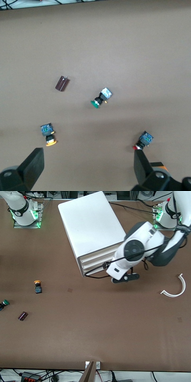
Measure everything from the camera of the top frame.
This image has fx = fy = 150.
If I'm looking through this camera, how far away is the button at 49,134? 55.8 centimeters
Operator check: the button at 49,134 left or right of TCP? left
